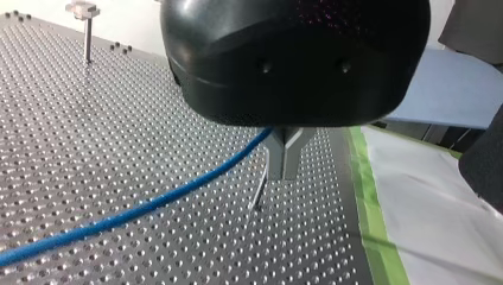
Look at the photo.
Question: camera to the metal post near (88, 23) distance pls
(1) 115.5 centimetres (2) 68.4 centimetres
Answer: 2

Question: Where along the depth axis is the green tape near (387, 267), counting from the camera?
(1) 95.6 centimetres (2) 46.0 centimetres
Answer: 2

